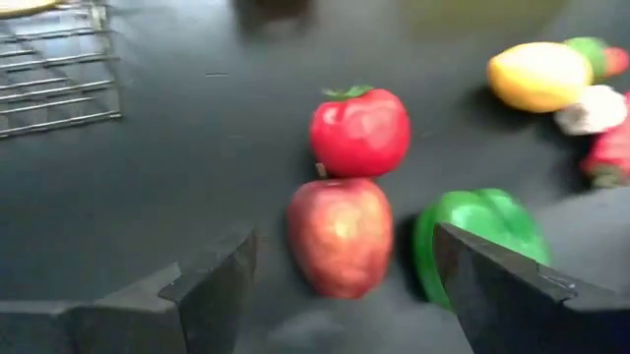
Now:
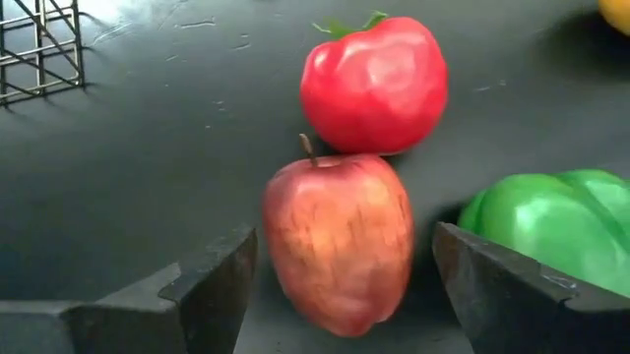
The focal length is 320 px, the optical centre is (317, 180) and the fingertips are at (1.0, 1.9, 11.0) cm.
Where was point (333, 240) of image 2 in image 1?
[347, 232]
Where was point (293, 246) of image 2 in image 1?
[319, 236]
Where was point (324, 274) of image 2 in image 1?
[341, 255]
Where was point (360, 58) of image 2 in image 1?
[358, 116]
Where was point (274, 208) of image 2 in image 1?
[305, 210]
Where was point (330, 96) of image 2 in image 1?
[336, 139]
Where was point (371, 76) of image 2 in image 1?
[365, 128]
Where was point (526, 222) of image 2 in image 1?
[458, 220]
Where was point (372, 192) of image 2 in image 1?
[370, 201]
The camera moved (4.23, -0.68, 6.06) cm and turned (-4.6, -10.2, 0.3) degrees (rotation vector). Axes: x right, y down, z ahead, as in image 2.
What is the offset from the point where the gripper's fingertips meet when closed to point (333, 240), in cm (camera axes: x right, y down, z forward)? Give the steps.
Same point in image 1: (347, 232)
Lens distortion: small
Without the rotation = (347, 232) rotated by (4.6, 10.2, -0.3) degrees = (406, 207)
Disparity in x = 406 − 333 = 73 px
Pixels from centre = 406 − 317 = 89 px
Depth = (focal length × move right − pixels from centre × move ahead) ÷ disparity = (320 × 4.23 − 89 × 6.06) ÷ 73 = (1353.6 − 539.34) ÷ 73 = 814.26 ÷ 73 = 11.2 cm
Right of the camera = (x − centre x) × depth ÷ focal length = (333 − 317) × 11.2 ÷ 320 = 0.6 cm
Down from the camera = (y − centre y) × depth ÷ focal length = (240 − 180) × 11.2 ÷ 320 = 2.1 cm
Offset = (right, down, depth) − fingertips = (0.6, 2.1, 11.2) − (1.0, 1.9, 11.0) = (-0.4, 0.2, 0.2) cm
Between the fingers? yes
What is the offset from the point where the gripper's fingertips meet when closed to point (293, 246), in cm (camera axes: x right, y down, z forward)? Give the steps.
Same point in image 1: (319, 236)
Lens distortion: small
Without the rotation = (319, 236) rotated by (4.6, 10.2, -0.3) degrees = (377, 210)
Disparity in x = 377 − 293 = 84 px
Pixels from centre = 377 − 317 = 60 px
Depth = (focal length × move right − pixels from centre × move ahead) ÷ disparity = (320 × 4.23 − 60 × 6.06) ÷ 84 = (1353.6 − 363.6) ÷ 84 = 990 ÷ 84 = 11.8 cm
Right of the camera = (x − centre x) × depth ÷ focal length = (293 − 317) × 11.8 ÷ 320 = -0.9 cm
Down from the camera = (y − centre y) × depth ÷ focal length = (246 − 180) × 11.8 ÷ 320 = 2.4 cm
Offset = (right, down, depth) − fingertips = (-0.9, 2.4, 11.8) − (1.0, 1.9, 11.0) = (-1.9, 0.5, 0.8) cm
Between the fingers? maybe
